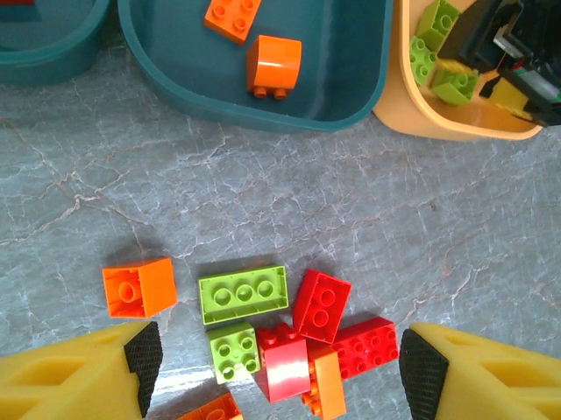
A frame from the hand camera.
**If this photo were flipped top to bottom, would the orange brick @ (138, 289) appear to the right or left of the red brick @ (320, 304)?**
Left

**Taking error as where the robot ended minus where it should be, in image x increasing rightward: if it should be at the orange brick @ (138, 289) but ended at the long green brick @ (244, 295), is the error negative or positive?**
Positive

